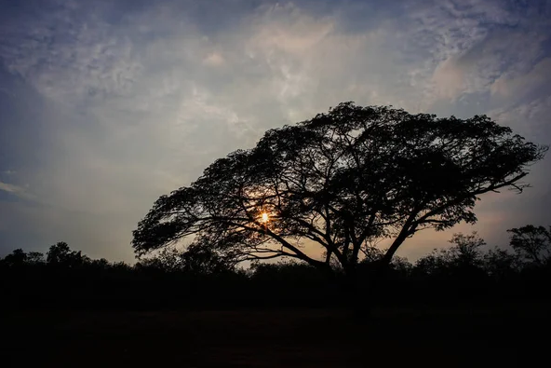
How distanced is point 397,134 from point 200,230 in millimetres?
8646

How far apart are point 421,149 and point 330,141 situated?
3.41 metres

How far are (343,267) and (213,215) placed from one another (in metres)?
5.87

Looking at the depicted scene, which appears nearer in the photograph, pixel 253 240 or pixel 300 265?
pixel 253 240

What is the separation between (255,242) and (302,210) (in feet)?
9.72

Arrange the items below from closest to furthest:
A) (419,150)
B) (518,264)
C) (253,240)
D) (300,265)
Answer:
(419,150) → (253,240) → (300,265) → (518,264)

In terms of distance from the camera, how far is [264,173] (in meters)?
13.2

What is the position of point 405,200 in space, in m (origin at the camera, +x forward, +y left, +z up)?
(12.38, -4.60, -0.59)

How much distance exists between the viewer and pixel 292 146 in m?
13.3

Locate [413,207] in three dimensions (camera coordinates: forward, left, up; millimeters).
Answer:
(12697, -5022, -846)

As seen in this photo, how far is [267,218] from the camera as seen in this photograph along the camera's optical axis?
14228 millimetres

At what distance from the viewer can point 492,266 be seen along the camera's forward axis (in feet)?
139

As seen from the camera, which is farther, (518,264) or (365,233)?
(518,264)

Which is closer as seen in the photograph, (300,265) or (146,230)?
(146,230)

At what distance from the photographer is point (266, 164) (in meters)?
13.0

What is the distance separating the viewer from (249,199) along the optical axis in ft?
45.1

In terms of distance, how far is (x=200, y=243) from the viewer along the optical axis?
1452 cm

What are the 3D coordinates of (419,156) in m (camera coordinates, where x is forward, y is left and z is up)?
(11.91, -4.90, 0.92)

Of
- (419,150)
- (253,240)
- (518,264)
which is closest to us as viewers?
(419,150)

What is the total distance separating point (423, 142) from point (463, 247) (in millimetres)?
33332

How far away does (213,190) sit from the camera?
13.9 meters

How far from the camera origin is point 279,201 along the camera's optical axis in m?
14.0

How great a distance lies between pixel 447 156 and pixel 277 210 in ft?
21.8
